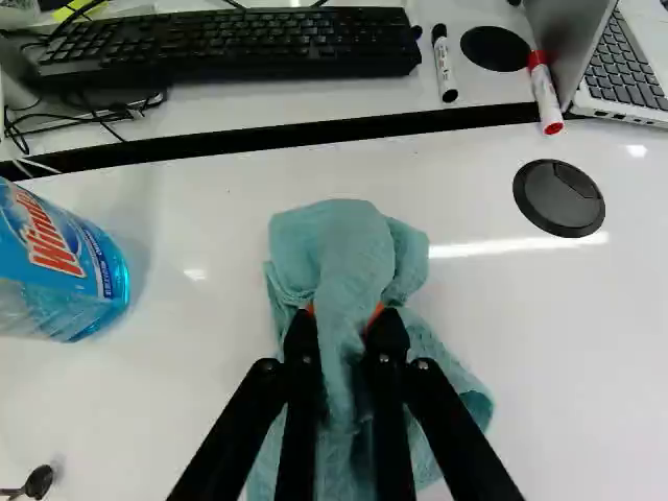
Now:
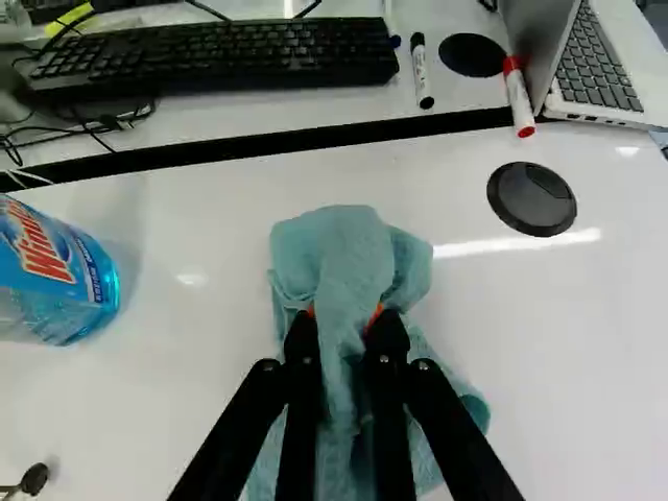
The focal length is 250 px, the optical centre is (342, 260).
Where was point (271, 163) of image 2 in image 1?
[288, 156]
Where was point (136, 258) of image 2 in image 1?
[147, 252]
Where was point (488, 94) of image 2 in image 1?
[514, 89]
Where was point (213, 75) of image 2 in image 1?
[228, 63]
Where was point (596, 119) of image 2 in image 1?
[624, 117]
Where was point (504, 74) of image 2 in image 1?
[529, 69]
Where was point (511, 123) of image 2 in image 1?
[538, 119]
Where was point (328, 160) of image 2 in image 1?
[346, 153]
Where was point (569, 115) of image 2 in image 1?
[597, 112]
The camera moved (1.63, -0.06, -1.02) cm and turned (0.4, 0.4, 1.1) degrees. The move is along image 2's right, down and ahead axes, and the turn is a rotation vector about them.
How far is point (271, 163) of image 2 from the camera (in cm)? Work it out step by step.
Match in image 1: (288, 156)
Lens distortion: small
Corrected for the turn = (288, 156) rotated by (-0.4, -0.4, -1.1) degrees = (284, 159)
Disparity in x = 284 - 271 = 13 px
Pixels from centre = 284 - 342 = -58 px
Depth = (focal length * move right - pixels from centre * move ahead) / disparity = (250 * 1.63 - (-58) * (-1.02)) / 13 = (407.5 - 59.16) / 13 = 348.34 / 13 = 26.8 cm
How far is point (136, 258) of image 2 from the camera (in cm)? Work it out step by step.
Match in image 1: (147, 252)
Lens distortion: small
Corrected for the turn = (147, 252) rotated by (-0.4, -0.4, -1.1) degrees = (144, 257)
Disparity in x = 144 - 136 = 8 px, too small to triangulate
Depth by eye: about 23.7 cm
